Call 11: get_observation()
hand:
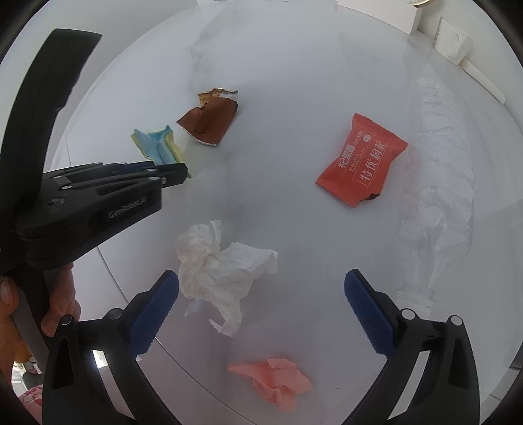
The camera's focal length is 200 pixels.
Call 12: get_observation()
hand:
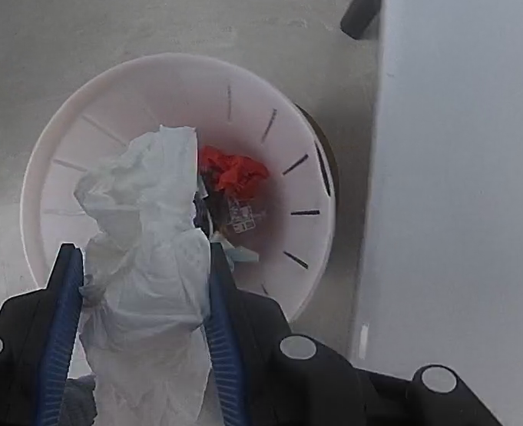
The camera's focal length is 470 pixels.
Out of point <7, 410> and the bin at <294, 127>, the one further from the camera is the bin at <294, 127>.
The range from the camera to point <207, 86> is 37.0 cm.
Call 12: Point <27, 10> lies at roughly 87.5 cm from the camera.
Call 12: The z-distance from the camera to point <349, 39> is 89.8 cm.
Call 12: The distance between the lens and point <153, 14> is 88.5 cm.
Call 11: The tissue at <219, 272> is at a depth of 12.4 cm.
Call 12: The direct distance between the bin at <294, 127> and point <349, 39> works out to 60.7 cm.
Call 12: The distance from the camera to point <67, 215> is 36.3 cm.
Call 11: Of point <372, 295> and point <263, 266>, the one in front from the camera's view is point <372, 295>.
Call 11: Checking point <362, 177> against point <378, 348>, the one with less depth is point <378, 348>.
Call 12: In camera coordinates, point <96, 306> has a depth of 10.7 cm.
